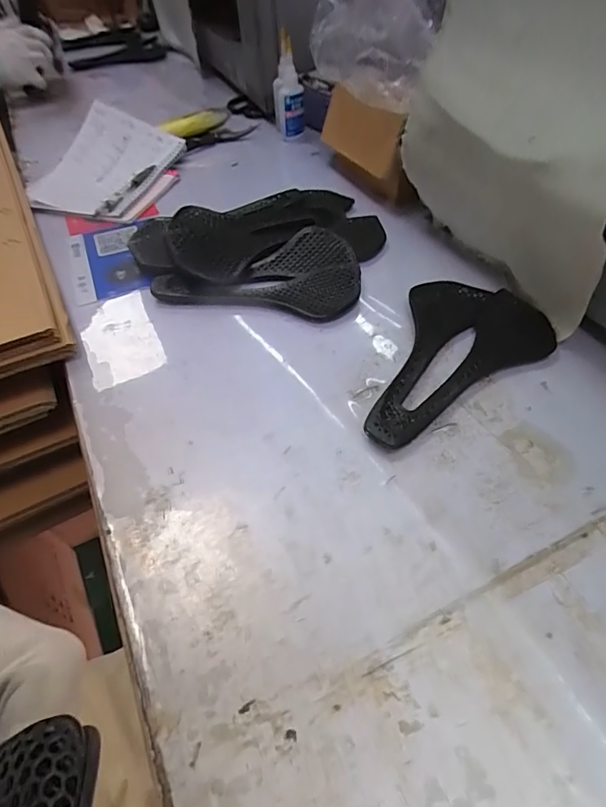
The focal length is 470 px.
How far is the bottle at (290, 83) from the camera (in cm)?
72.6
